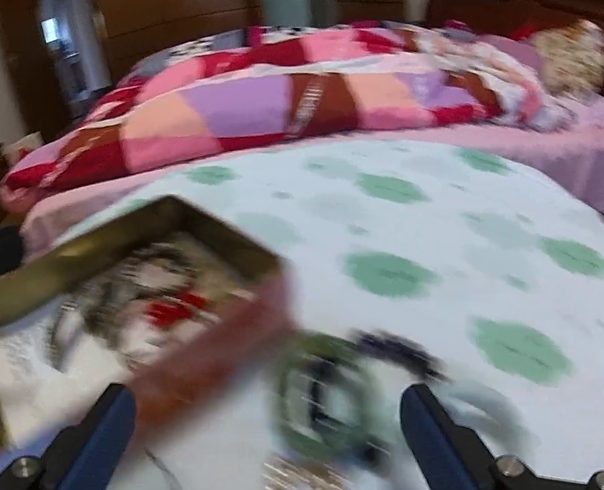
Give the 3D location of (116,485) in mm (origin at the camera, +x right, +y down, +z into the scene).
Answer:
(-89, 117, 144)

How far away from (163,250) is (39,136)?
3447mm

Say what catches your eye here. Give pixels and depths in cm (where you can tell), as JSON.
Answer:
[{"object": "green beaded bracelet", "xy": [326, 403]}, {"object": "cloud-print tablecloth", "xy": [494, 259], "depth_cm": 26.6}, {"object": "dark beaded strand", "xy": [400, 353]}]

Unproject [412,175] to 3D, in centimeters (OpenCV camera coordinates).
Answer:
(11.1, -7.1, 36.8)

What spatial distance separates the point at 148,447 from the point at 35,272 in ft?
0.521

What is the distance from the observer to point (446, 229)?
0.979 ft

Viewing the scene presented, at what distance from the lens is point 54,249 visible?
23.6 centimetres

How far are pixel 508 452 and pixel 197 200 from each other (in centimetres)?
32.7

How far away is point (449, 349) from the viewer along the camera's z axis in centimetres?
20.7

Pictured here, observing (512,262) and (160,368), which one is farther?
(512,262)

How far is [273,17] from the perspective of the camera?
11.108ft

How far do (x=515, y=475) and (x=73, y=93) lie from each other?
4.727 m

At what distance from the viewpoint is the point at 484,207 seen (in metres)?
0.317

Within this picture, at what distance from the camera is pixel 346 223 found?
12.44 inches

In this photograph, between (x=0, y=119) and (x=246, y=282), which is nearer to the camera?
(x=246, y=282)

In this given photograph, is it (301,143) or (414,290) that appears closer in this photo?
(414,290)

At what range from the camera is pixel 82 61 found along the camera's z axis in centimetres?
385.4

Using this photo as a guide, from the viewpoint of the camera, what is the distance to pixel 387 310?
0.237 meters
